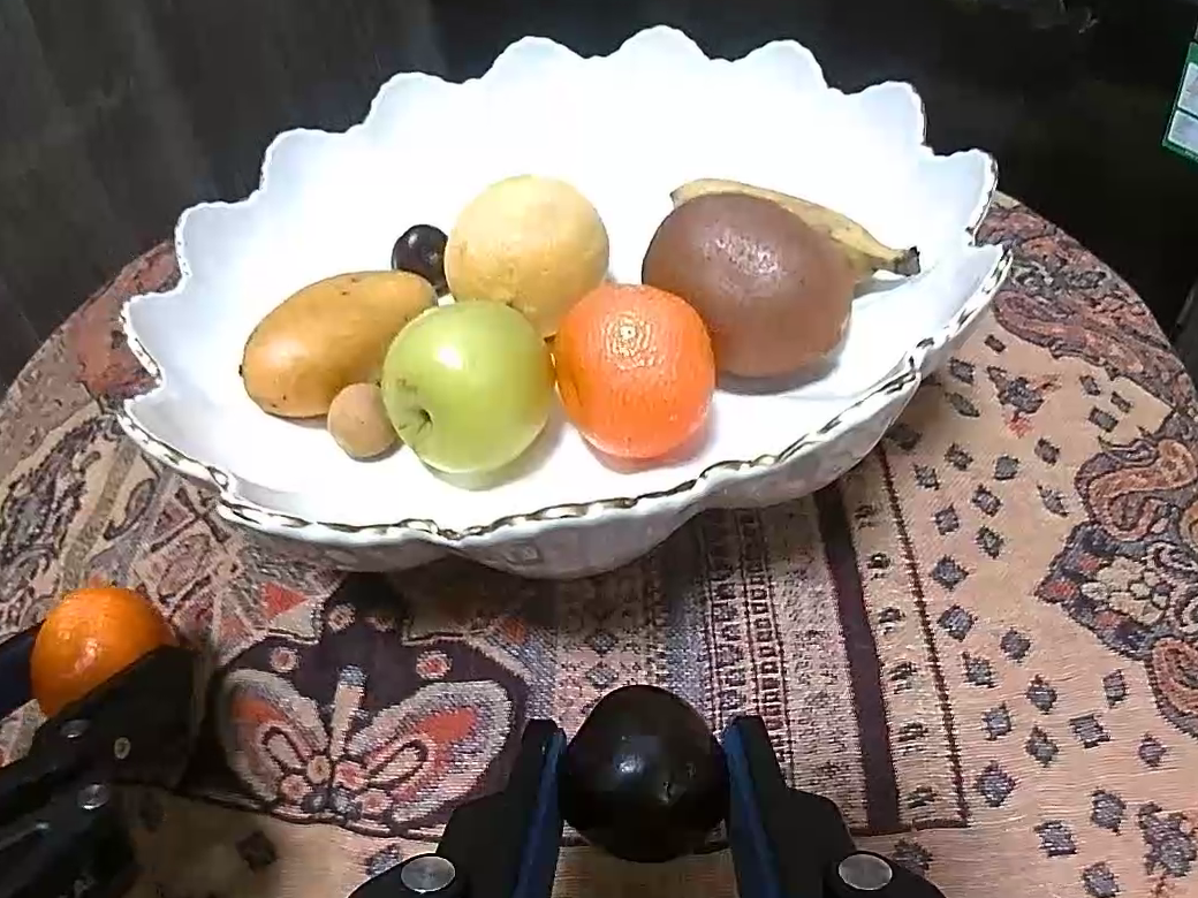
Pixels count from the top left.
Is the strip of image to the left of the patterned cloth near (1006, 640) wider than the strip to its right?

Yes

If the glossy dark plum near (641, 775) were perfectly sharp in this shot, would any blur on the kiwi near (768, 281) come from it being behind the focus or in front of the focus?

Behind the focus

Would an on-camera flash light the kiwi less strongly than the glossy dark plum?

Yes

If your eyes travel down the frame, which of the kiwi or the glossy dark plum is the final one they meet?

The glossy dark plum

